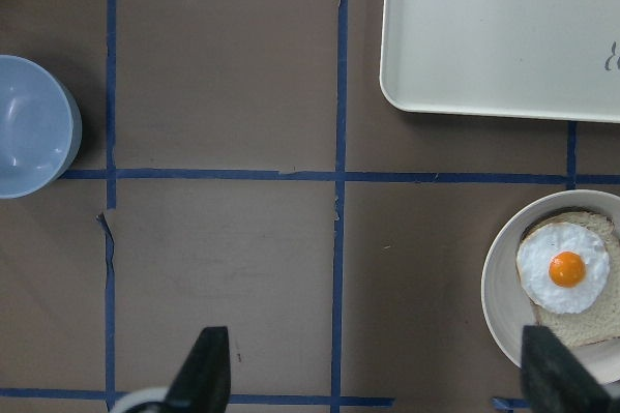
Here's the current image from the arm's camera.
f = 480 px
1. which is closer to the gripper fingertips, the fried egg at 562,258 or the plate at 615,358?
fried egg
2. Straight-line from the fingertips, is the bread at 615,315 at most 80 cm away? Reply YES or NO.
YES.
